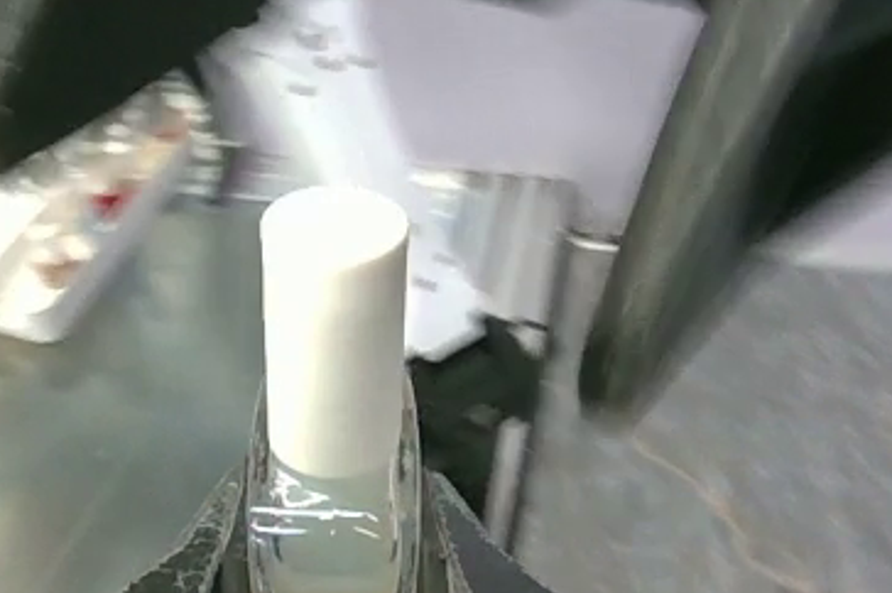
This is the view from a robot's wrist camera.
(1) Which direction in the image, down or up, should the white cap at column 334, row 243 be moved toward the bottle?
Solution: Down
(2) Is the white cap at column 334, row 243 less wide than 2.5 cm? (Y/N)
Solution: Y
